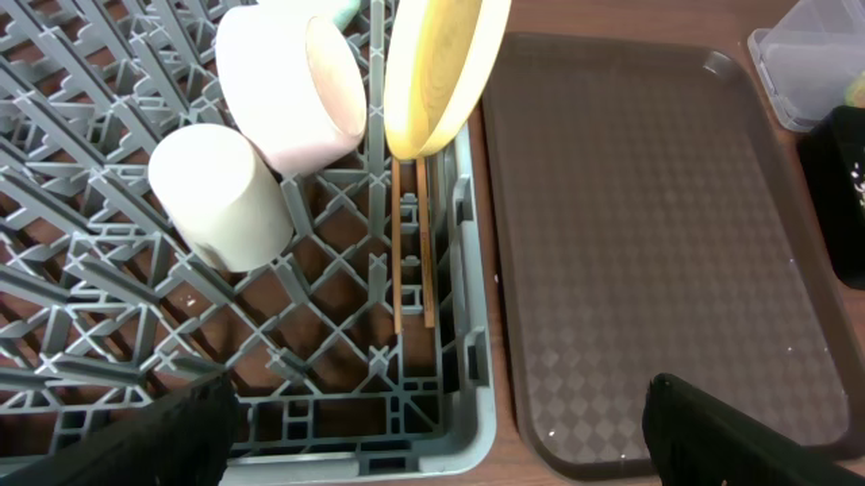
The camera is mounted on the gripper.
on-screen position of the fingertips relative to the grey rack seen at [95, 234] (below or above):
below
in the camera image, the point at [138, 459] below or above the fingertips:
below
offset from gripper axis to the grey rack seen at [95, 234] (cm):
left 25.6, down 6.5
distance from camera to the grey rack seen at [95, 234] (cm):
32.7
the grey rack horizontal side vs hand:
left
